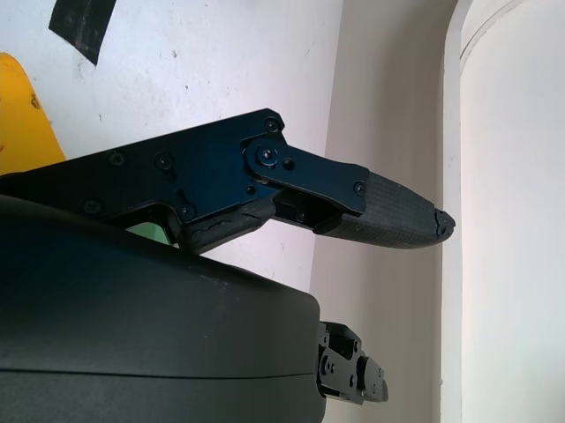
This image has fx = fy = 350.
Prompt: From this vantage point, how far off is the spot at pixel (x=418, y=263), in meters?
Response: About 0.736 meters.

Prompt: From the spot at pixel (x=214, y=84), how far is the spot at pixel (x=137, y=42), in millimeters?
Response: About 101 millimeters.

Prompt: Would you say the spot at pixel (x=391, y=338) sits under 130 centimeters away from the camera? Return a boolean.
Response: True

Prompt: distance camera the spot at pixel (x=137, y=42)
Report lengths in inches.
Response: About 8.9 inches.

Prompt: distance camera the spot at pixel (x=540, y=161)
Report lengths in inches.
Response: About 33.3 inches.

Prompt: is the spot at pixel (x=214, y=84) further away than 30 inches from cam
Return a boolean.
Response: False

